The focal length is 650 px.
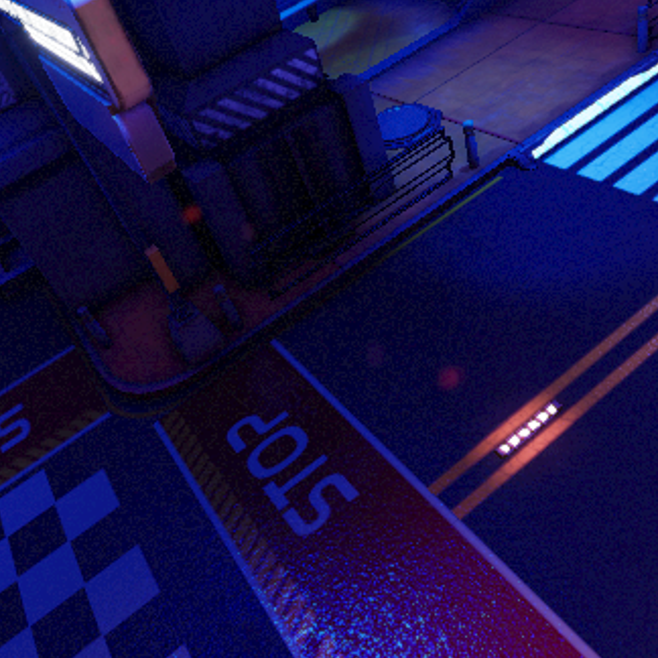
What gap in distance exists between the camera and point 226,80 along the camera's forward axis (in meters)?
11.6

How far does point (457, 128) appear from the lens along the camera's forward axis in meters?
15.4

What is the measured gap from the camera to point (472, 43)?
1836 cm

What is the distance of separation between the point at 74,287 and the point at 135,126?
31.6ft

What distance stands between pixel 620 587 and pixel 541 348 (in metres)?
3.75

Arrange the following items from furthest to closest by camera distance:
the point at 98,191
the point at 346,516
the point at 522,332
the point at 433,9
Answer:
the point at 433,9 > the point at 98,191 > the point at 522,332 > the point at 346,516

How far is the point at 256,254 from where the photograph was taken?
12.9 meters

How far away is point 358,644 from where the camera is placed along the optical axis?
322 inches

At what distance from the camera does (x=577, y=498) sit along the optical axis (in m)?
8.66

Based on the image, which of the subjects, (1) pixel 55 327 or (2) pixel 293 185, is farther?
(1) pixel 55 327

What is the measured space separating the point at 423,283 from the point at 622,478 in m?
4.95

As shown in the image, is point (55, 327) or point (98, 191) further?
point (55, 327)

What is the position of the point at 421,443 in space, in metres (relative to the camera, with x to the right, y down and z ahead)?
(1.35, 1.66, 9.86)

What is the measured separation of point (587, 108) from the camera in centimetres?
1445

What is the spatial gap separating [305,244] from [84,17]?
958 centimetres

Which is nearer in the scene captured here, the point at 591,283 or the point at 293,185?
the point at 591,283

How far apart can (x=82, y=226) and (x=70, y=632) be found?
7.66 metres

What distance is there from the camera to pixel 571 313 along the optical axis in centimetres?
1077

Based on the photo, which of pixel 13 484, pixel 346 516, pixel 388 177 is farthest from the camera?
pixel 388 177

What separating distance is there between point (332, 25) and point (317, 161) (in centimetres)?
1217

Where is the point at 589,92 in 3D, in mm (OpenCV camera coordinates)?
(5966, -5478, 14833)

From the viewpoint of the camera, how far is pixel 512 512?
8.76 metres

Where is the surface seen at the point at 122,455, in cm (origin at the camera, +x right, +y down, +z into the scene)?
(-361, 217, 1135)
